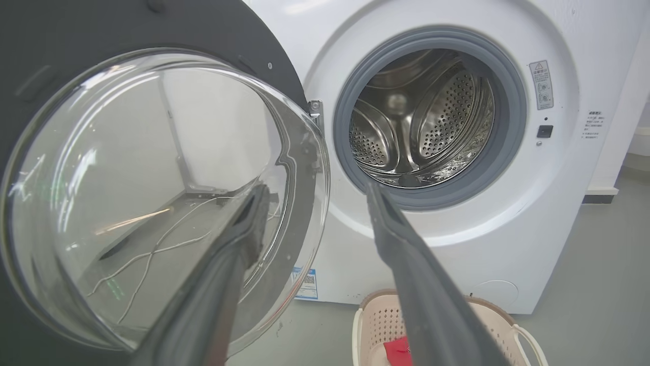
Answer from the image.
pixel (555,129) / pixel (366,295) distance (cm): 53
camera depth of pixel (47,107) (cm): 16
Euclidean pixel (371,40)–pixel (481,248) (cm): 48
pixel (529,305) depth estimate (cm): 59
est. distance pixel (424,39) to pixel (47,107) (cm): 47
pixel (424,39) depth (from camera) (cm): 41
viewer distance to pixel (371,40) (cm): 42
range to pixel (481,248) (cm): 53
